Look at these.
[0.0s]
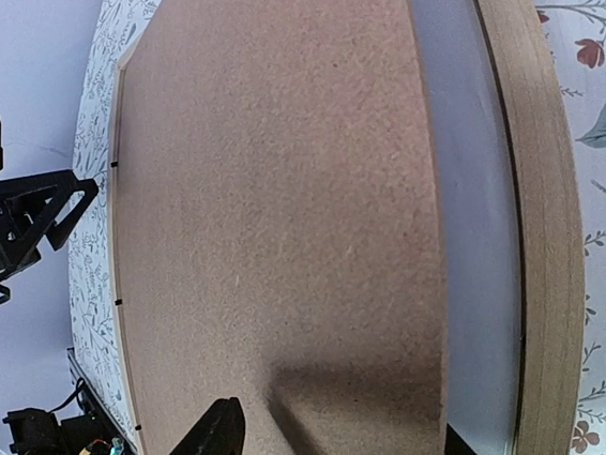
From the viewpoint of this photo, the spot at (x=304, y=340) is 9.4 cm away.
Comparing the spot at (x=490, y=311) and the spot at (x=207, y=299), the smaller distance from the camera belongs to the spot at (x=490, y=311).
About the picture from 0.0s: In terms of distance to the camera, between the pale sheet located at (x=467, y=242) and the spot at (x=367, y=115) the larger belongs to the pale sheet located at (x=467, y=242).
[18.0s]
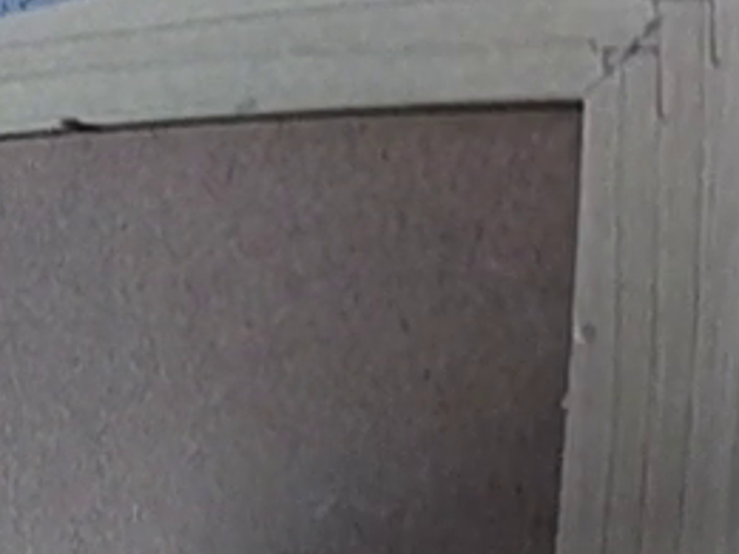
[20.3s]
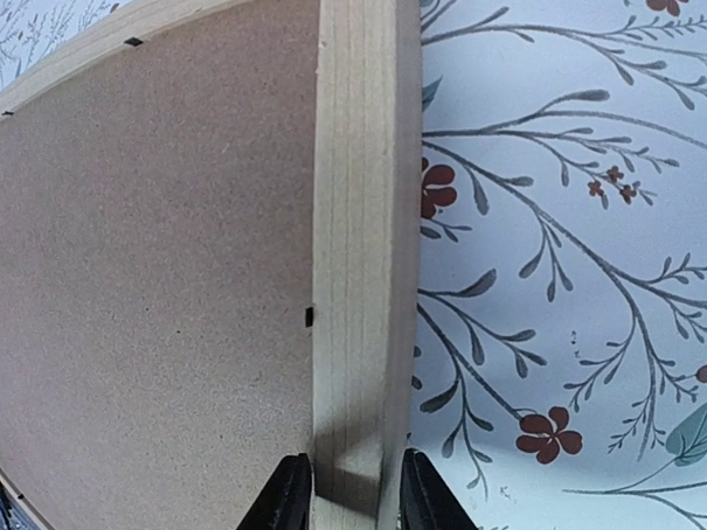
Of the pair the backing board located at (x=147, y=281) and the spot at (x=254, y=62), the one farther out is the backing board located at (x=147, y=281).
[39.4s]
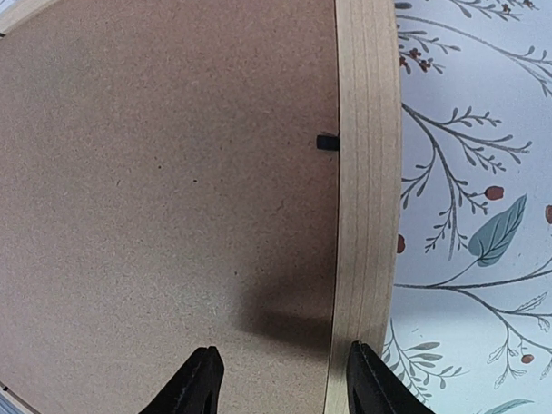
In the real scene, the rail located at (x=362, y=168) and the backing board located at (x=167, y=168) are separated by 6.7 cm, point to point.
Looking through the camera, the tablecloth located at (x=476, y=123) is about 9.6 cm away.
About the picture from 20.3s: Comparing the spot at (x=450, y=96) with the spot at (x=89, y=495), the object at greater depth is the spot at (x=89, y=495).
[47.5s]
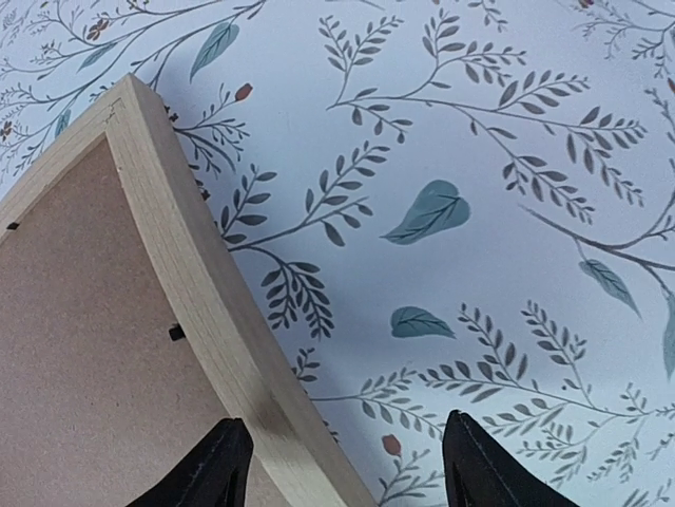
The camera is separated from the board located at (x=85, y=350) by 11.7 cm.
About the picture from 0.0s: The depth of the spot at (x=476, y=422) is 11.0 cm.
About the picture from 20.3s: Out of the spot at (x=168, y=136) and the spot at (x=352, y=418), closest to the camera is the spot at (x=352, y=418).
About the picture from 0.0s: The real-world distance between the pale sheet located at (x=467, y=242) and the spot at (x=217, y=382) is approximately 11.2 cm.
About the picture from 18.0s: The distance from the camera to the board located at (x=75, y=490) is 13.7 cm.
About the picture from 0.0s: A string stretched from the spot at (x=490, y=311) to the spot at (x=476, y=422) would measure 4.3 cm.
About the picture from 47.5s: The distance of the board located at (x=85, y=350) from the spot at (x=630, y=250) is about 22.6 cm.
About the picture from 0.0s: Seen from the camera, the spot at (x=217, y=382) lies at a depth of 14.1 cm.
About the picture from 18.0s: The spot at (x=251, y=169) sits 11.6 cm from the camera.
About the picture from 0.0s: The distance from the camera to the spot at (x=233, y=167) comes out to 12.7 cm.
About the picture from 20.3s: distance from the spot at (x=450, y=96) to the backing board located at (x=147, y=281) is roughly 11.2 cm
